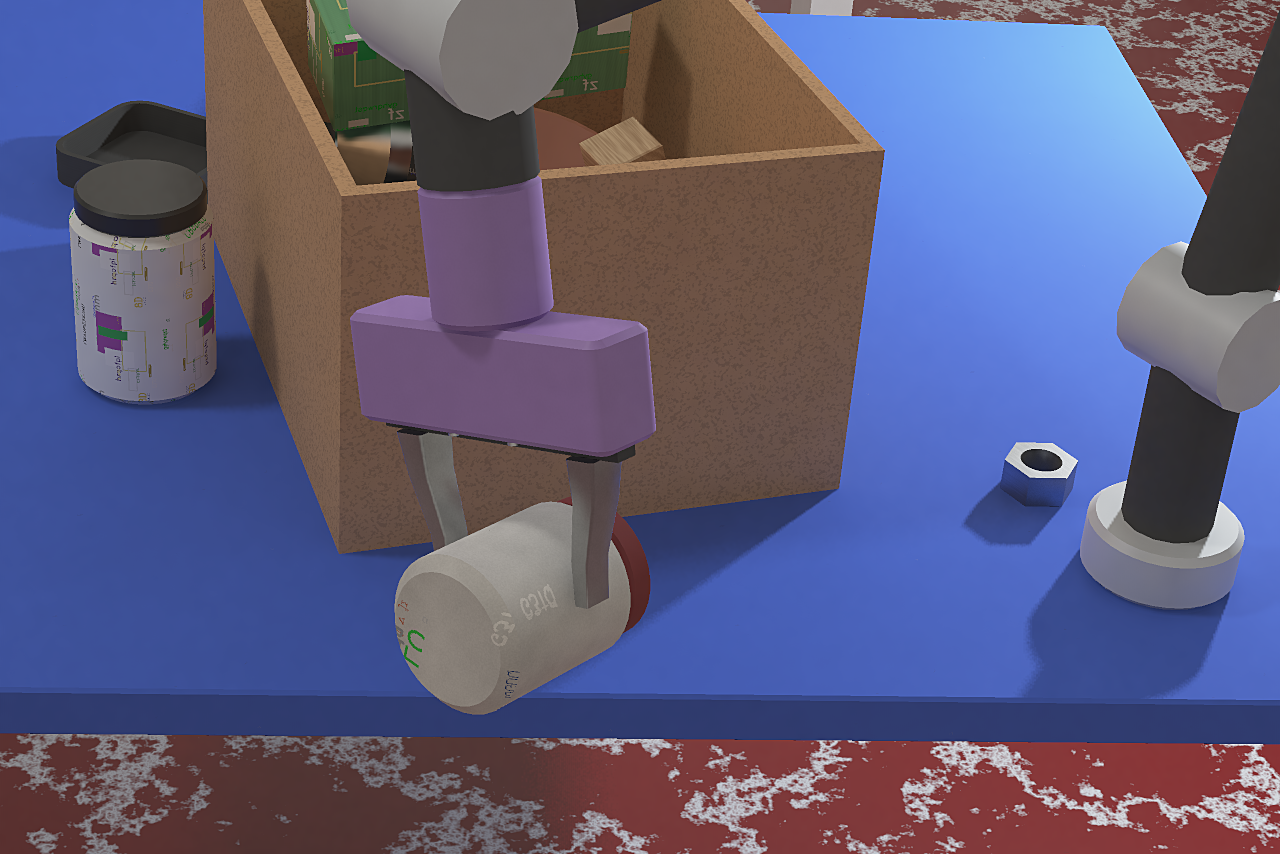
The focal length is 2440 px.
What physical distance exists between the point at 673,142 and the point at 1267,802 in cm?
102.3

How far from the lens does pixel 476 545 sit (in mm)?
1041

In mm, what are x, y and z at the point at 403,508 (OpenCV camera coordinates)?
(-130, 45, 1342)

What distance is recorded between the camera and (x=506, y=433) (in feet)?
3.36

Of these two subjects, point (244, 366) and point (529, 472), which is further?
point (244, 366)

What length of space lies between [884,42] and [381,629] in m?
0.91

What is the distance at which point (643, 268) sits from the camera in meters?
1.31

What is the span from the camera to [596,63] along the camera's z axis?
155.1 cm

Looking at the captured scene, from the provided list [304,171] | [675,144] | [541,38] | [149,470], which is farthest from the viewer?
[675,144]

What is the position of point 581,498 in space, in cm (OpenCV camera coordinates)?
(-2.5, 3.0, 102.2)

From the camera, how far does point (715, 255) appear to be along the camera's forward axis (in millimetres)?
1321

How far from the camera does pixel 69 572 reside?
4.303ft

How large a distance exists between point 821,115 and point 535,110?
0.23m

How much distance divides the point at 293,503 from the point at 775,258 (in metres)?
0.31

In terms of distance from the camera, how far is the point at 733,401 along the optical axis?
4.517 feet

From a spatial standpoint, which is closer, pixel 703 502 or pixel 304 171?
pixel 304 171

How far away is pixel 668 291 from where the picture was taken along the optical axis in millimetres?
1323
